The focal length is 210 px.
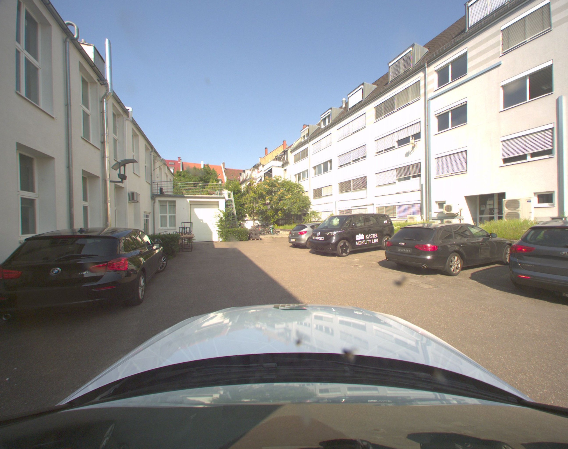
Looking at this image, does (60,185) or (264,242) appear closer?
(60,185)

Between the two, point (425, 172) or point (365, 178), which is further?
point (365, 178)

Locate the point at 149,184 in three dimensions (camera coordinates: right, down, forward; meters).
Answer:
(-10.99, -3.05, 16.86)

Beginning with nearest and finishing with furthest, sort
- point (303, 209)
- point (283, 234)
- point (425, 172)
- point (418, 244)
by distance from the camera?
point (418, 244), point (425, 172), point (283, 234), point (303, 209)

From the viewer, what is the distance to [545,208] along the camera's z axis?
10.6 meters

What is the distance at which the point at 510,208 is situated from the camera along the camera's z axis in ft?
37.2

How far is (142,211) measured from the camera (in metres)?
14.9

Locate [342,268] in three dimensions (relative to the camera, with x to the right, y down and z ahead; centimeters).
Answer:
(181, 147, 708)

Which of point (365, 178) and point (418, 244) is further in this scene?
point (365, 178)

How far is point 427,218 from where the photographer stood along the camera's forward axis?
1569 centimetres

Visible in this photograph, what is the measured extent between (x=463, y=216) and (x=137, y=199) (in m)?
20.2

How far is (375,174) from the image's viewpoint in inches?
779

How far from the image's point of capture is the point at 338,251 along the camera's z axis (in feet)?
30.2

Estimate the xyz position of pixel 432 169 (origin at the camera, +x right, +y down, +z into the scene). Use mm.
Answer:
(10304, -3764, 15194)

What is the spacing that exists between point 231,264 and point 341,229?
15.8 feet

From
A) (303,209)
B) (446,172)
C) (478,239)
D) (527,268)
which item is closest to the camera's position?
(527,268)

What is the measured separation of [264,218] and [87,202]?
21.4 m

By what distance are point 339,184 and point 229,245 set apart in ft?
50.1

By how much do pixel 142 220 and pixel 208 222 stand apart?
18.0ft

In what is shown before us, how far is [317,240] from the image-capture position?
31.9ft

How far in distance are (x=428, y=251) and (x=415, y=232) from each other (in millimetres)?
1170

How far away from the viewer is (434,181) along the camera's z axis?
49.8 ft

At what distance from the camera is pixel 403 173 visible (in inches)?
696
